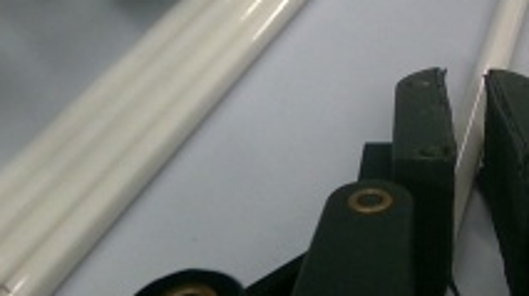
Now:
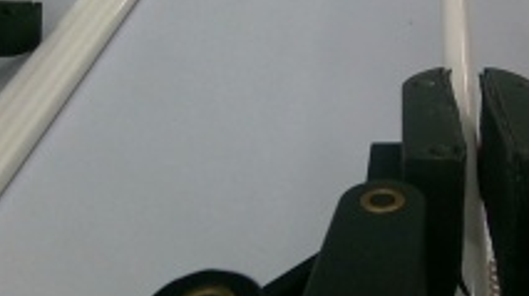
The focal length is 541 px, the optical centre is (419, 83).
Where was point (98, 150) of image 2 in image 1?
[312, 151]
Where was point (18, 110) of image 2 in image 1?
[181, 61]
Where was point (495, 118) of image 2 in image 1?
on the gripper
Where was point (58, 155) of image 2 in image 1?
[241, 146]
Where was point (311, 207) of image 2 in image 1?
out of view
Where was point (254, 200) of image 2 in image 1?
out of view
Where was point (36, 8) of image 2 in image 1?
out of view
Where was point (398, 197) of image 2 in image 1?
on the gripper
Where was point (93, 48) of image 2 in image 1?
out of view
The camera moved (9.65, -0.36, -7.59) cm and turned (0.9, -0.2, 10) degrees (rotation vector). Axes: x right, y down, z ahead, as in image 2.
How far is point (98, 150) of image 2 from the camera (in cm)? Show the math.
Same point in image 1: (312, 151)
Lens distortion: small
With the camera's turn undone = (312, 151) rotated by (-0.9, 0.2, -10) degrees = (328, 177)
Parallax in x = 328 − 98 = 230 px
Pixels from centre = 328 − 419 = -91 px
Depth = (focal length × move right − pixels from centre × move ahead) / parallax = (541 × 9.65 − (-91) × (-7.59)) / 230 = (5220.65 − 690.69) / 230 = 4529.96 / 230 = 19.7 cm
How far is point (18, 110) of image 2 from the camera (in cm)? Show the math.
Same point in image 1: (181, 61)
Lens distortion: small
With the camera's turn undone = (181, 61) rotated by (-0.9, 0.2, -10) degrees = (184, 111)
Parallax in x = 184 − 18 = 166 px
Pixels from centre = 184 − 419 = -235 px
Depth = (focal length × move right − pixels from centre × move ahead) / parallax = (541 × 9.65 − (-235) × (-7.59)) / 166 = (5220.65 − 1783.65) / 166 = 3437 / 166 = 20.7 cm
